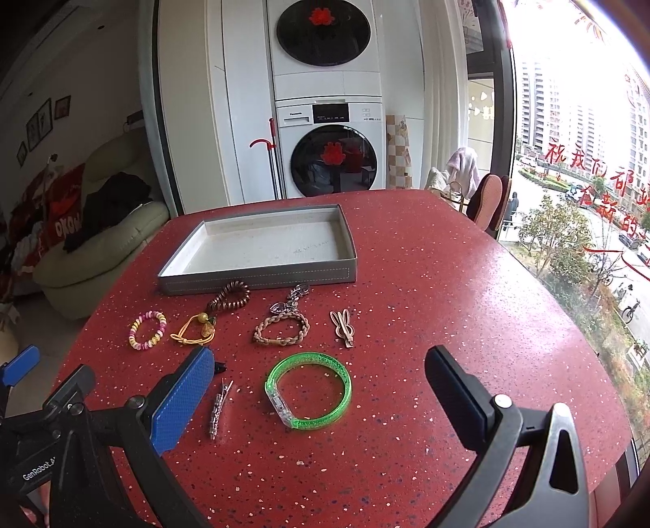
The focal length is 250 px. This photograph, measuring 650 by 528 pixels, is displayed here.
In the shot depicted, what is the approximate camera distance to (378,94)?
1061mm

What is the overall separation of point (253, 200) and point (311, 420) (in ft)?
4.704

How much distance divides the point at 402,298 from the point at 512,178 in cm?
115.0

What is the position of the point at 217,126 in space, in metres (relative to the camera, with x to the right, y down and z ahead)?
(-0.459, -0.687, 0.915)

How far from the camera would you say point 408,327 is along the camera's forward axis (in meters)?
0.256

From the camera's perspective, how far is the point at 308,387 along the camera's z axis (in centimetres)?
20.9

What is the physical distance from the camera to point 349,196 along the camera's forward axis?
0.614m

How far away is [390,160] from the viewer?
1.339 metres

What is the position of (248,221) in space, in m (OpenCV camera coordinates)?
(-0.142, -0.113, 0.482)

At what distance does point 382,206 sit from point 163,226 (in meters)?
1.069

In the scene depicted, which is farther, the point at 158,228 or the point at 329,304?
the point at 158,228

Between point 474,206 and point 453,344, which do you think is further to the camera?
point 474,206

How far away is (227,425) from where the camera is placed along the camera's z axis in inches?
6.98

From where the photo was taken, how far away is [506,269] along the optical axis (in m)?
0.319

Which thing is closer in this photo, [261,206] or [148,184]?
[261,206]

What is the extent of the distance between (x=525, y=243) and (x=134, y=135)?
11.731ft

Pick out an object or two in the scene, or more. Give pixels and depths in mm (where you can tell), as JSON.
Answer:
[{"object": "green bangle", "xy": [308, 390]}, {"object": "empty grey tray", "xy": [260, 280], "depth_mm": 319}, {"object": "brown bead bracelet", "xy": [229, 297]}, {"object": "large window", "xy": [577, 163]}, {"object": "yellow cord bracelet", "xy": [194, 331]}, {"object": "rabbit hair clip", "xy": [343, 327], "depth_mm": 260}]

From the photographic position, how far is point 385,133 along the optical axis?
1.203 m
